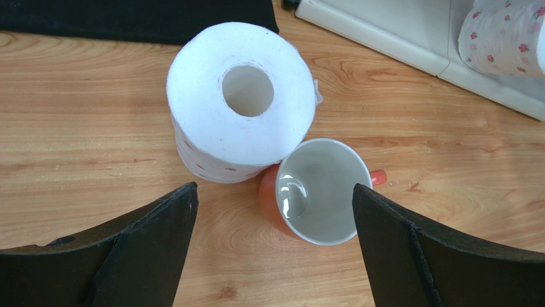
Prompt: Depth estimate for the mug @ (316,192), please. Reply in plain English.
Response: I'd estimate 29.5 centimeters.

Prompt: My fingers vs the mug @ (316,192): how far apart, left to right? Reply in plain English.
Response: Approximately 4.3 centimeters to the right.

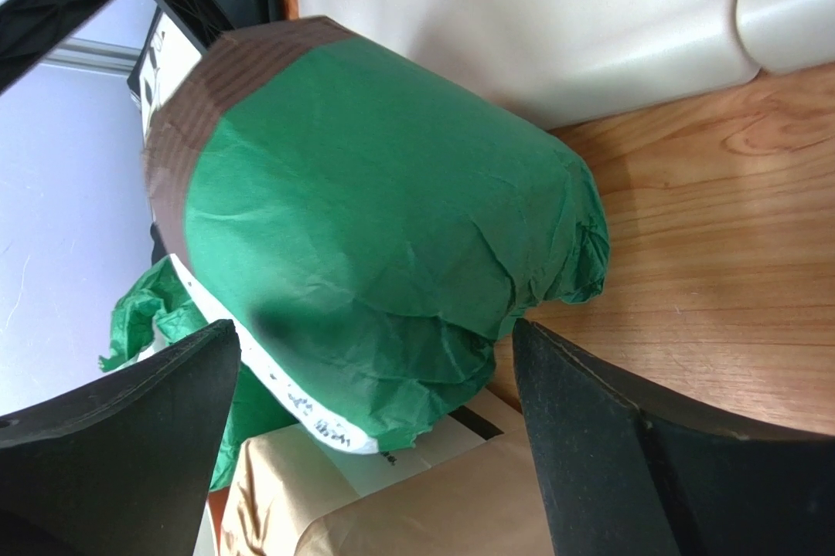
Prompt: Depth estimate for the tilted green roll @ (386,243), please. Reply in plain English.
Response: I'd estimate 11.8 centimeters.

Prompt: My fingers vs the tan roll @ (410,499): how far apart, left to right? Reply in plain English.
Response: Approximately 1.2 centimeters to the right.

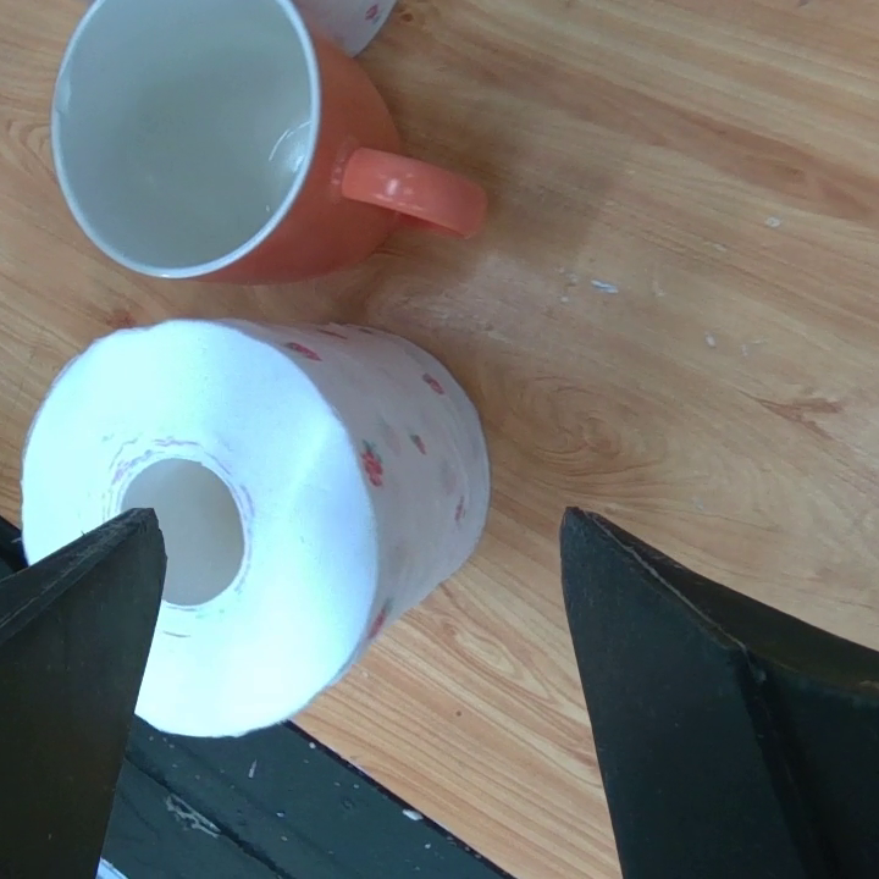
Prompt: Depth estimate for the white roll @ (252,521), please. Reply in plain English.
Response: I'd estimate 19.1 centimeters.

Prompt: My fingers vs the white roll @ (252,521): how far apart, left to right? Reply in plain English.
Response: Approximately 2.6 centimeters to the left.

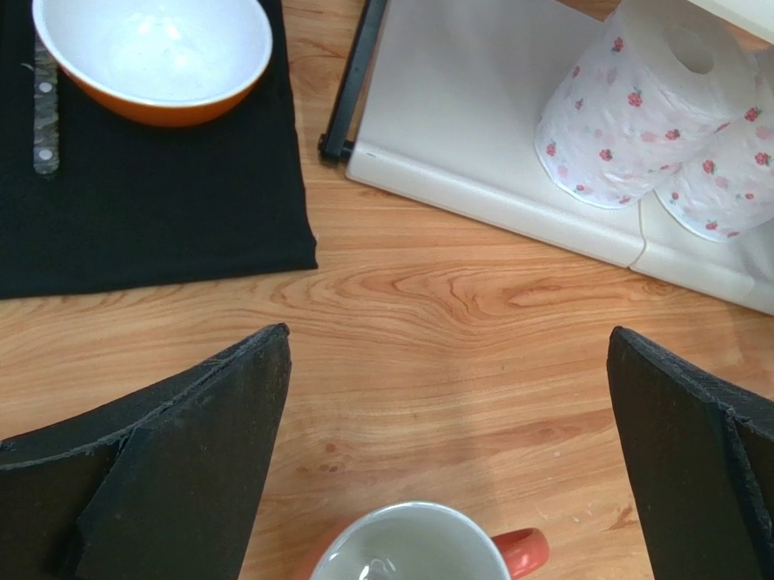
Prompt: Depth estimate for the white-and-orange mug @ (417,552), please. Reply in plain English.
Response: I'd estimate 26.6 centimeters.

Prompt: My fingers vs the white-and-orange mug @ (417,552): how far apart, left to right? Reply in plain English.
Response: Approximately 1.5 centimeters to the left.

